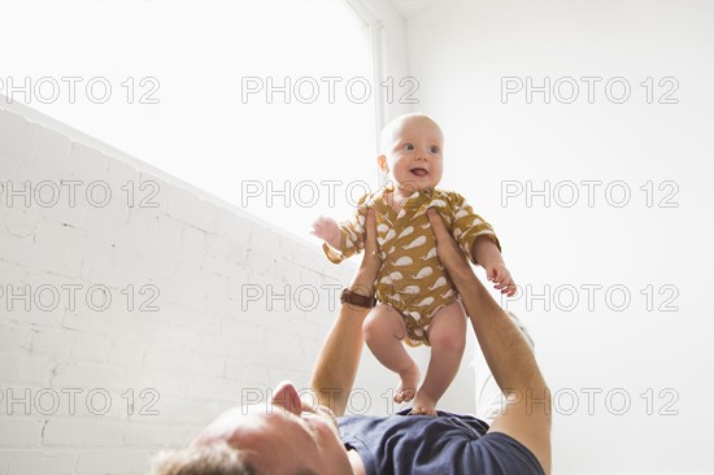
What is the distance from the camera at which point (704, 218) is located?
3.32 m

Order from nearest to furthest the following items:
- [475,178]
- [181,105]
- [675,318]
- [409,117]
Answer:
[409,117], [181,105], [675,318], [475,178]

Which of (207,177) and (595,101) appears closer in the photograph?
(207,177)

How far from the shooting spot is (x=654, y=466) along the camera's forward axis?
318 centimetres

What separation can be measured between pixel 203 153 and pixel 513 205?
6.54ft

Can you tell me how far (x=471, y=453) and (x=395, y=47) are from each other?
12.5 feet

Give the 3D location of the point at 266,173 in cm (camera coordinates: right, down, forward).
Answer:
(-43, -31, 308)

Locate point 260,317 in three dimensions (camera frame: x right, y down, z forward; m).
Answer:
(-0.40, 0.33, 2.70)

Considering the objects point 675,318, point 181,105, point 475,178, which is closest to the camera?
point 181,105

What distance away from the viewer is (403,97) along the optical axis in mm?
4558

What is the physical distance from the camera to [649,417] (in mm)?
3247

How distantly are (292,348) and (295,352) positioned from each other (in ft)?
0.08

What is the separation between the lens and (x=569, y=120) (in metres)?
3.83

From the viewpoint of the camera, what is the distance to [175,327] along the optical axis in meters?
2.23

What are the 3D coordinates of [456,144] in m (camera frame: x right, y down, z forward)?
(0.65, -0.61, 4.26)

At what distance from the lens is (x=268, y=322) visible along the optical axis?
274 cm

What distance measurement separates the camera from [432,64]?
4566mm

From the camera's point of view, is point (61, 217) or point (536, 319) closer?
point (61, 217)

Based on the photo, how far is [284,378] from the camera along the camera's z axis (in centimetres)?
280

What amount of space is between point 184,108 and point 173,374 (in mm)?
1087

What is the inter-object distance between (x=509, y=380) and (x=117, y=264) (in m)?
1.28

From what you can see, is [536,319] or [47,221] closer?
[47,221]

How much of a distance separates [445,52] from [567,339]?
2151 mm
